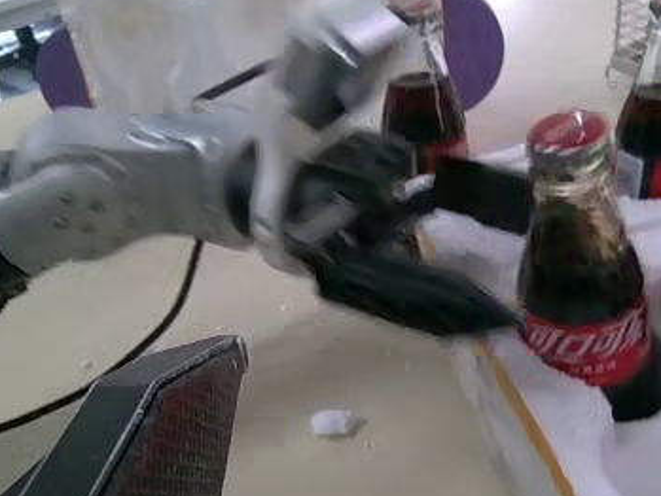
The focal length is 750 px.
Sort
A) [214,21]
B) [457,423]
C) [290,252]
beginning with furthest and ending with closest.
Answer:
[214,21], [457,423], [290,252]

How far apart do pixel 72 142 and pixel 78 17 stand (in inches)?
9.30

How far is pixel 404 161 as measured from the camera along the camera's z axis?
0.296 metres

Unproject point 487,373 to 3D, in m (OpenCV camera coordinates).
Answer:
(0.068, 0.055, 0.316)

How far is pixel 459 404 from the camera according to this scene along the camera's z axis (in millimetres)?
392

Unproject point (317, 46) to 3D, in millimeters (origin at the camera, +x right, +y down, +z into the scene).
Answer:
(-4, -72, 278)

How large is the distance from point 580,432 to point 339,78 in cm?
15.4

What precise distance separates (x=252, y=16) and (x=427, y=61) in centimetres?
16.6

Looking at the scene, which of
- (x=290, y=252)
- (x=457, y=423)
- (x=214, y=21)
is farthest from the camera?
(x=214, y=21)

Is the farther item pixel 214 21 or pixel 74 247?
pixel 214 21

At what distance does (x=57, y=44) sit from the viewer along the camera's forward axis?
1.839 ft

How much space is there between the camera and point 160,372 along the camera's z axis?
0.081 metres

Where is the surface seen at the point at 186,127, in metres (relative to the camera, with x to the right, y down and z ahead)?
(-0.059, -0.050, 0.326)

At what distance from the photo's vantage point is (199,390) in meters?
0.086

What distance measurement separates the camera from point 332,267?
0.927ft

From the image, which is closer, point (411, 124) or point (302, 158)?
point (302, 158)

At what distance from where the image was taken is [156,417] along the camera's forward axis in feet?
0.236

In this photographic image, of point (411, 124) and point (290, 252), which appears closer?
point (290, 252)

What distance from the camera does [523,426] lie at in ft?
0.925

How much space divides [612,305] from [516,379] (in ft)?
0.150

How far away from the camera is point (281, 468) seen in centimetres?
37.3

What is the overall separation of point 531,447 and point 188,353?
0.720 ft

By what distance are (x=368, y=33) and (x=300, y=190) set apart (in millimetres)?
63
